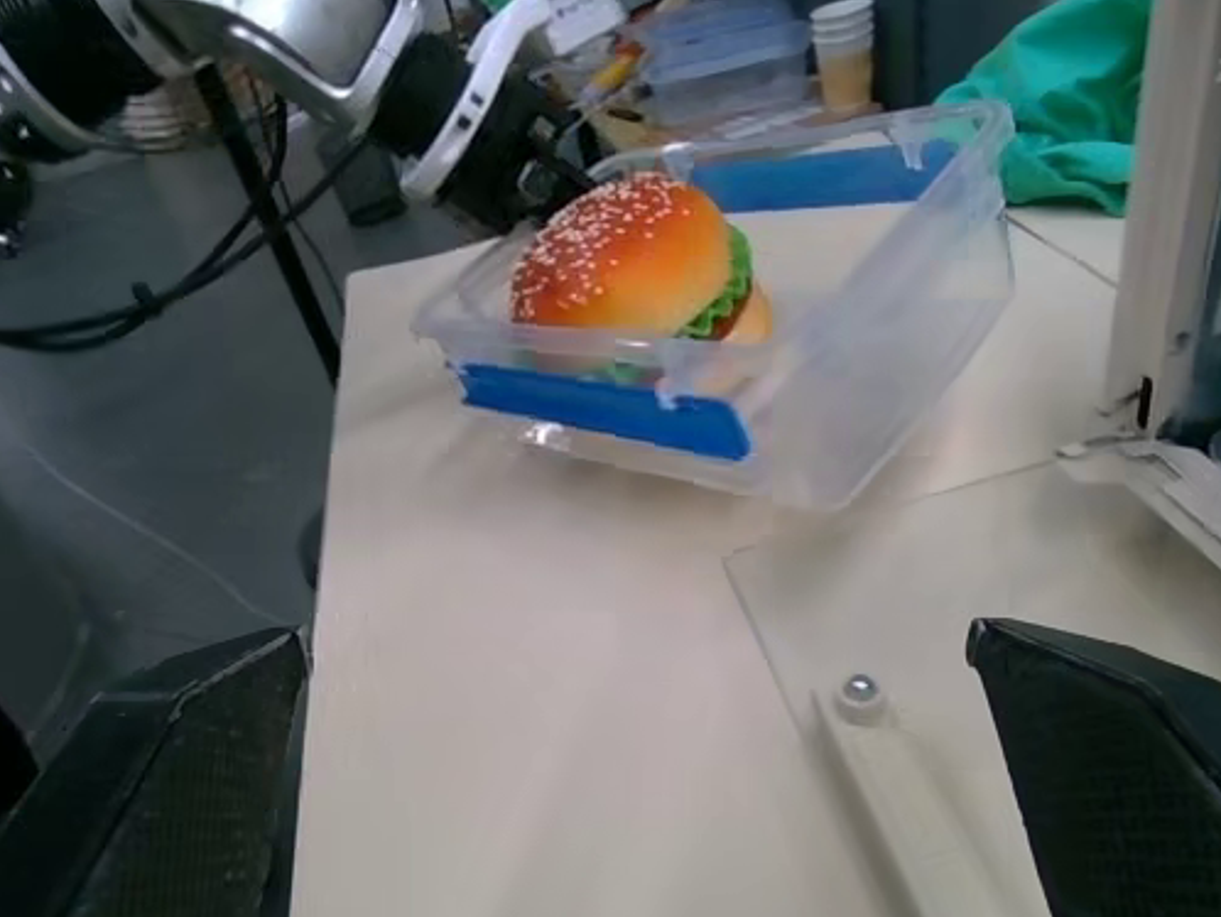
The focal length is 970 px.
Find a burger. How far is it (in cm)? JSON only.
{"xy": [641, 256], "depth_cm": 34.4}
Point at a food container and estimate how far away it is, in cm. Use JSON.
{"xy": [717, 425], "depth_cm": 30.9}
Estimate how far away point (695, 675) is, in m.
0.32
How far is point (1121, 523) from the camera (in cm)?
32.9
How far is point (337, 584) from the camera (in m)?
0.40
